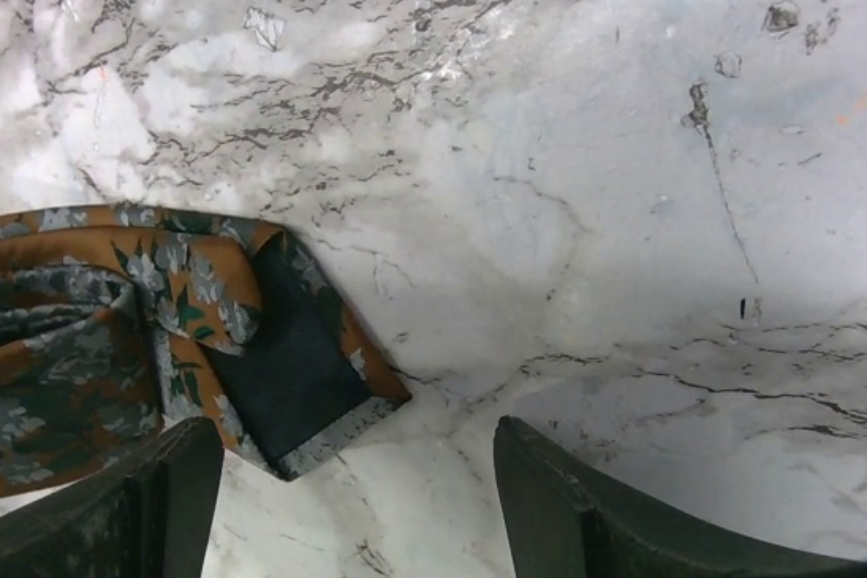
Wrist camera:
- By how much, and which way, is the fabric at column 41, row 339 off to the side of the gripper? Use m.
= left: 0.087
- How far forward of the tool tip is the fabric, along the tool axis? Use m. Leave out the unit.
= 0.031
